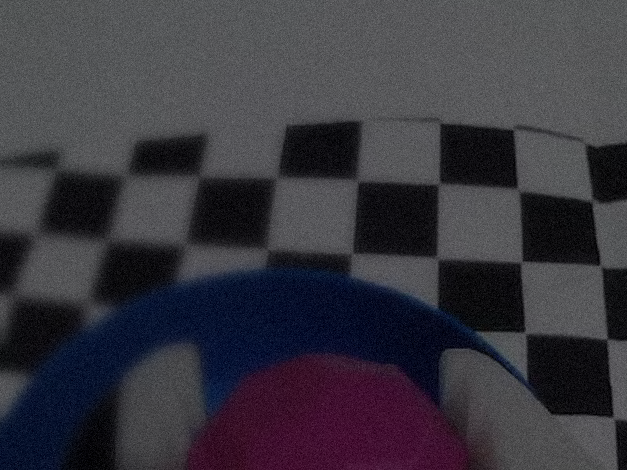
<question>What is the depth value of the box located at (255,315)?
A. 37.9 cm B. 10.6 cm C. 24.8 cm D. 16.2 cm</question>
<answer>D</answer>
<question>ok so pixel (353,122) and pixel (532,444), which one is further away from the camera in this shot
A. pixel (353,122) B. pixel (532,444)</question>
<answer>A</answer>
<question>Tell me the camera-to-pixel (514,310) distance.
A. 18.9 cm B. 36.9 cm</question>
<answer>A</answer>
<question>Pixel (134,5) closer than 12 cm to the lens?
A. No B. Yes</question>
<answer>A</answer>
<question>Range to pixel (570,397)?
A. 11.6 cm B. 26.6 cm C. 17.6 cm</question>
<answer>C</answer>
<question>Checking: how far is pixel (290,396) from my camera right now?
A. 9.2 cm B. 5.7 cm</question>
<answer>A</answer>
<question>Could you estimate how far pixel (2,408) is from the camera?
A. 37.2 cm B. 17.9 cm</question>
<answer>B</answer>
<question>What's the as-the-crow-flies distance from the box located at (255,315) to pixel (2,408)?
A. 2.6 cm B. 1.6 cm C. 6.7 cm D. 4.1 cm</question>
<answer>C</answer>
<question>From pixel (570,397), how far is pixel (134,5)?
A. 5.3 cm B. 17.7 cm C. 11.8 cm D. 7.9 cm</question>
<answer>B</answer>
